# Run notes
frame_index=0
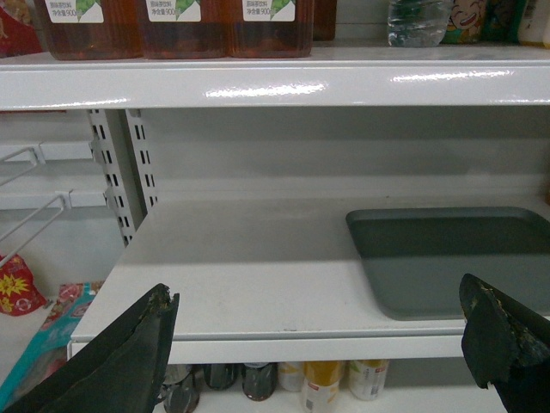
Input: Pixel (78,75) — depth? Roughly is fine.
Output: 236 mm
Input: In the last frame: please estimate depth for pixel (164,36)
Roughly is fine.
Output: 267 mm
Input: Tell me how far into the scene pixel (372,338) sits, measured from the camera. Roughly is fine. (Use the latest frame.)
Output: 395 mm
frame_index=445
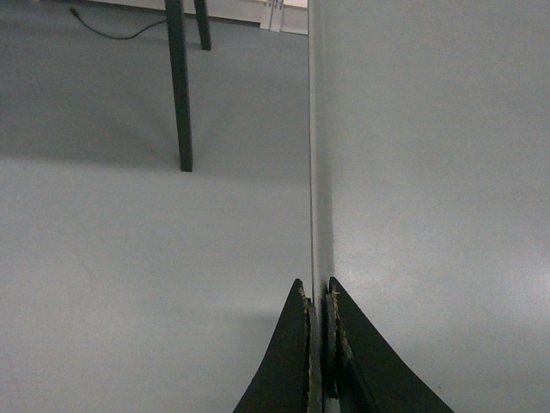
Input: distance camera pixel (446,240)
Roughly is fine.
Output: 116 mm
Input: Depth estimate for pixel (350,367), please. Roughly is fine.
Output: 73 mm
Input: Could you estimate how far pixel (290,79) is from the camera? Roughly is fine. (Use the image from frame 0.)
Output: 243 mm
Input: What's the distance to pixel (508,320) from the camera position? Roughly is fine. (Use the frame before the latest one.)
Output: 79 mm
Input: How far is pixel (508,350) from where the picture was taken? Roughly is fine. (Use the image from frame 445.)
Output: 107 mm
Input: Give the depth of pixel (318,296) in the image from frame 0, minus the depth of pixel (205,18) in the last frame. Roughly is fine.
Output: -832 mm
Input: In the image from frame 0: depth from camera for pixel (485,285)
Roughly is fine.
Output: 89 mm
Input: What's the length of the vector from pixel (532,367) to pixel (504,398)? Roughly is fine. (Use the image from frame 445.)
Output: 17 mm
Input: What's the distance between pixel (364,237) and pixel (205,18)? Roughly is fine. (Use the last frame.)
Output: 1414 mm
